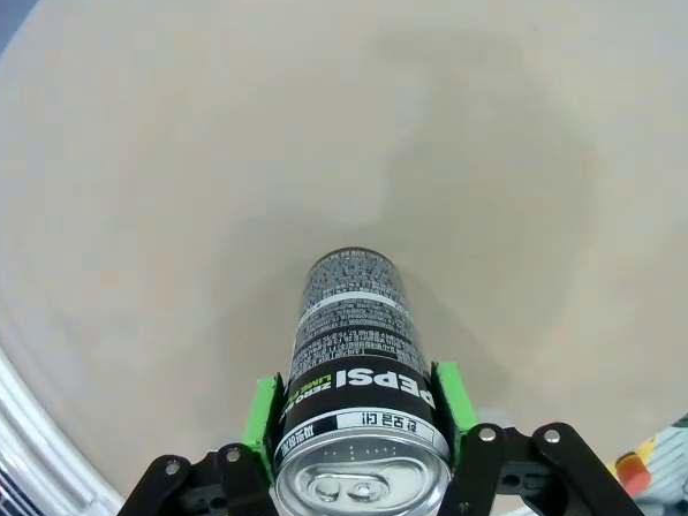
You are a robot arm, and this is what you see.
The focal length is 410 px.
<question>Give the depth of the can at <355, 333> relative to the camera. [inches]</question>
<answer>Estimated at 5.6 inches.</answer>
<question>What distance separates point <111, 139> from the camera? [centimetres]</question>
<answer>Looks like 25.4 centimetres.</answer>
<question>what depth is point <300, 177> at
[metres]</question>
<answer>I'd say 0.246 metres.</answer>
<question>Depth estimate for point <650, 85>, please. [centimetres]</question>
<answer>Estimated at 19.7 centimetres.</answer>
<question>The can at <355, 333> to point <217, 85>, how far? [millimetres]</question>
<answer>They're about 182 millimetres apart.</answer>
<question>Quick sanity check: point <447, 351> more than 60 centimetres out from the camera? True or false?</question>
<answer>False.</answer>
